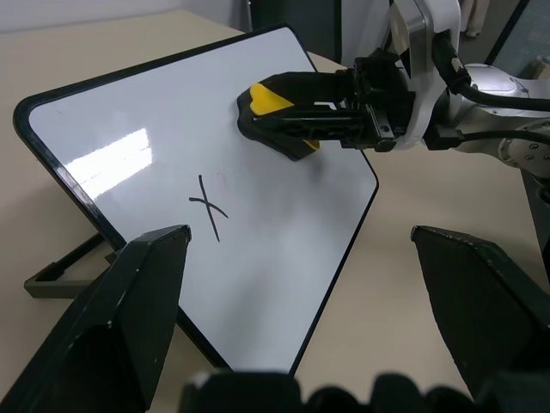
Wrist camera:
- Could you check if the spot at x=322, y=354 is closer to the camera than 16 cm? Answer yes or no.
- no
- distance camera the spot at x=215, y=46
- 24.4 cm
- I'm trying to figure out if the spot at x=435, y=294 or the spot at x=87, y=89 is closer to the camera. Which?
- the spot at x=435, y=294
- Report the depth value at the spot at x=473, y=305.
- 7.5 cm
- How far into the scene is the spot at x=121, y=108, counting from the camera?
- 17.5 cm
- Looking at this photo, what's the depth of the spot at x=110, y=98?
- 17.3 cm
